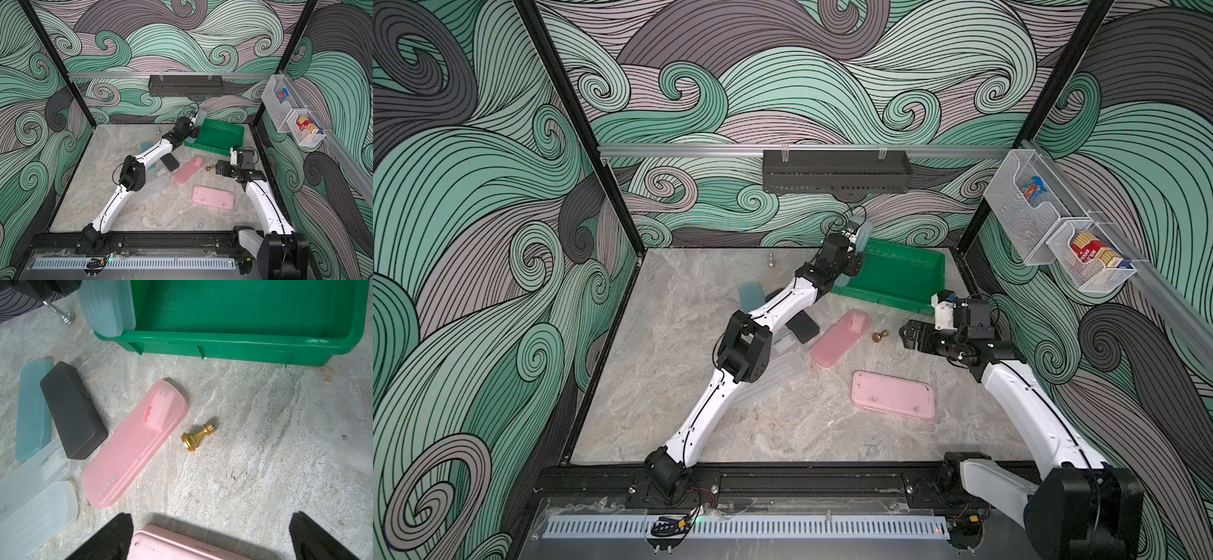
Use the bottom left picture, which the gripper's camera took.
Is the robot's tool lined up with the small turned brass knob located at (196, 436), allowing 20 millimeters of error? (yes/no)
No
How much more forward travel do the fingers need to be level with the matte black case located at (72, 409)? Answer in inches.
8.5
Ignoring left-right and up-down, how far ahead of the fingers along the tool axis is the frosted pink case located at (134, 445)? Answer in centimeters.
15.5
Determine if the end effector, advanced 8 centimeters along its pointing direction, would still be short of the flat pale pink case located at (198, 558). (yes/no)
No
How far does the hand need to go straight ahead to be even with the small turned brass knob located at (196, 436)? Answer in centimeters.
13.9
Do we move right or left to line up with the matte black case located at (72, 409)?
left
